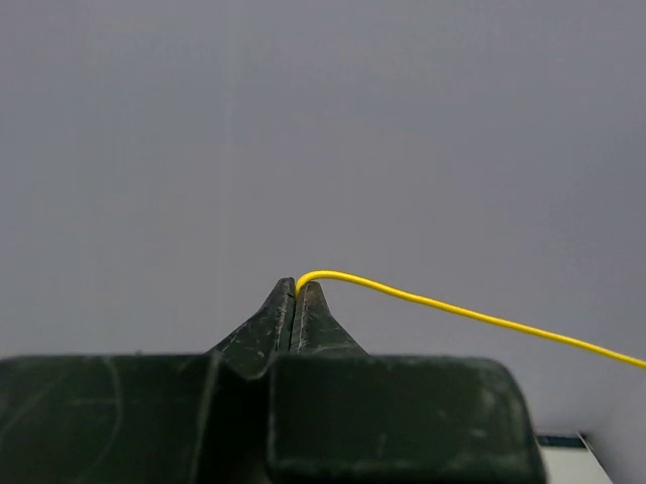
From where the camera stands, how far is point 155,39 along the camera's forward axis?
1.446ft

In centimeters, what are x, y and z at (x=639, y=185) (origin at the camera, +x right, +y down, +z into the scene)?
(46.7, -8.8, 56.4)

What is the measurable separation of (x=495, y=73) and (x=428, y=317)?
0.387 metres

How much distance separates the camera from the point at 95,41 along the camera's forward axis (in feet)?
1.431

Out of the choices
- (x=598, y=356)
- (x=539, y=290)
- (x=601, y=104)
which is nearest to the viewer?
(x=601, y=104)

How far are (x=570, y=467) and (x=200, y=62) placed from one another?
3.132 ft

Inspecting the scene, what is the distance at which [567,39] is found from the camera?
0.466 m

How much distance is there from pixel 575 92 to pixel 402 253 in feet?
1.002

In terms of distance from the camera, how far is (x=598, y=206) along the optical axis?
22.78 inches

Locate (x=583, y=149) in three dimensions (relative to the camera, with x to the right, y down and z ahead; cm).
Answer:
(36.6, -13.1, 53.4)

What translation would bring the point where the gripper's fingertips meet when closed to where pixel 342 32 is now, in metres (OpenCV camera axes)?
(0.036, -0.260, 0.301)

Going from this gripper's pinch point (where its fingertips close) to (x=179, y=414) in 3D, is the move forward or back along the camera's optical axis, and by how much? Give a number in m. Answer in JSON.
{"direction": "back", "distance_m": 0.116}

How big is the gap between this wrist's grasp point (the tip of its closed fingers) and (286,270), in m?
0.462

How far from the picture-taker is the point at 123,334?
25.95 inches

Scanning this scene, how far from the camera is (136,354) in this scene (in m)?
0.686

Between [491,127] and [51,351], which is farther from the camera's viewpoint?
[51,351]

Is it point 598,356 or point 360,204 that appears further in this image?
point 598,356

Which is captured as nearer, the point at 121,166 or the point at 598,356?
the point at 121,166

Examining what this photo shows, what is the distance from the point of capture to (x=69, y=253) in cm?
57.0

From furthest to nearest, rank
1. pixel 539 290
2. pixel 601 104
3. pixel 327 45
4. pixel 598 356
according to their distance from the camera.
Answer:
pixel 598 356
pixel 539 290
pixel 601 104
pixel 327 45

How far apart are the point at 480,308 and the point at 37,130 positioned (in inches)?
27.33

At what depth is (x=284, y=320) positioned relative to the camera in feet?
0.337

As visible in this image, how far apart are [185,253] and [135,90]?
23.0 centimetres

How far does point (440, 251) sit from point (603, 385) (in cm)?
51.2

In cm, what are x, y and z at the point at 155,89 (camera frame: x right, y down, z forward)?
(-18.9, -18.6, 46.6)

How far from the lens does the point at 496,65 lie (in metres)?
0.476

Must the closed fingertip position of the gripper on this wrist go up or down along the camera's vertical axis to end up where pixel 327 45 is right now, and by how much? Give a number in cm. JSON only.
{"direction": "up", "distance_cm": 24.8}
